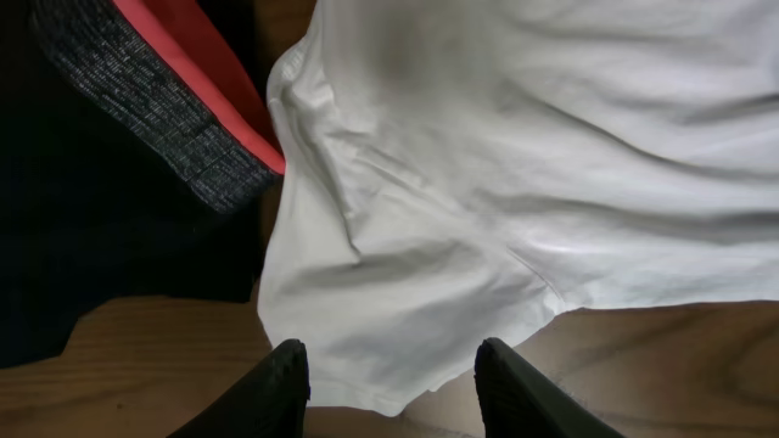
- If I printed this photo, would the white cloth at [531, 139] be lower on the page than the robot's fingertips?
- No.
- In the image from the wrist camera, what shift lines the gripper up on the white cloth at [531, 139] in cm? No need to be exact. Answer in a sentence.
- Depth aside, aligning with the white cloth needs a move of 8 cm to the right and 1 cm up.
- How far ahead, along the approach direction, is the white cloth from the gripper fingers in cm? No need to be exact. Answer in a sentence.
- Counting only the direction the gripper points, the white cloth is ahead of the jaw tips by 16 cm.
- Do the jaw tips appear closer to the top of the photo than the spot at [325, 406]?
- Yes.
